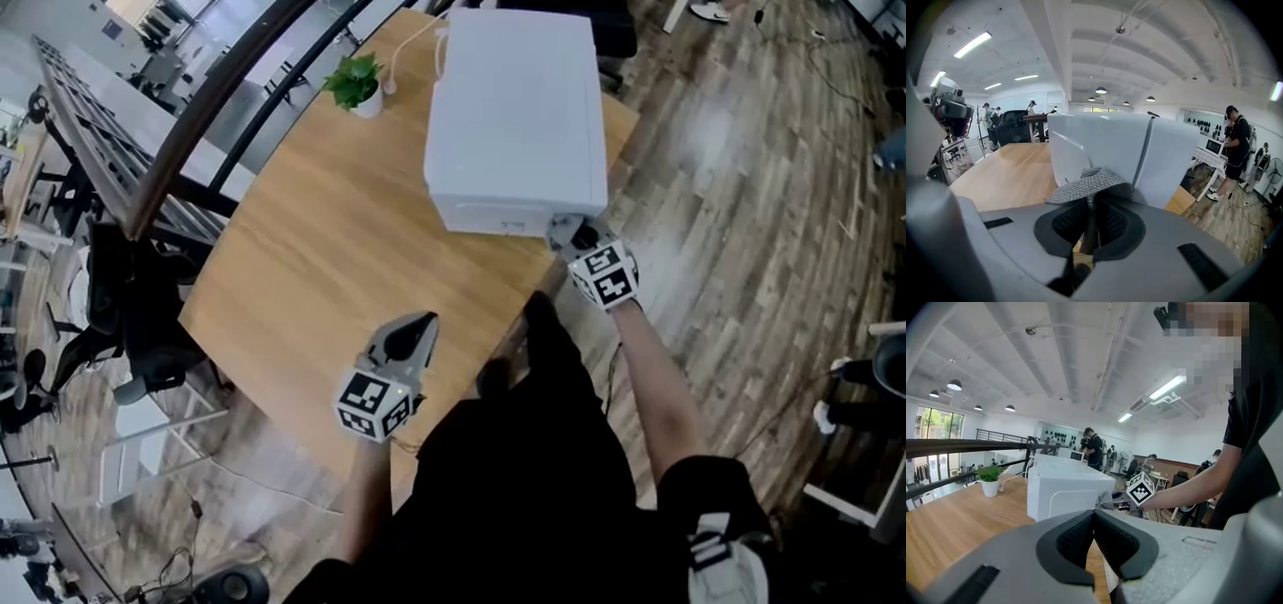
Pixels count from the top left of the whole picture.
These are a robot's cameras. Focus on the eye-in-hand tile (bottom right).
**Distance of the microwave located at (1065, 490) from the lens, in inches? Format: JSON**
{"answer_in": 11.6}

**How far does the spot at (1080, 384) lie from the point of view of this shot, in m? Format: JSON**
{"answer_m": 3.637}

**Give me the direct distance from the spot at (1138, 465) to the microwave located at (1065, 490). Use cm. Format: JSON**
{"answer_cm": 508.8}

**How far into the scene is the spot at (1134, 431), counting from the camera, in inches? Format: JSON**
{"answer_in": 219.3}

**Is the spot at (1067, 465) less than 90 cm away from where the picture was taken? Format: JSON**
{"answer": true}

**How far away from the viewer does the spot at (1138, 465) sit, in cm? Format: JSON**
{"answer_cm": 480.6}

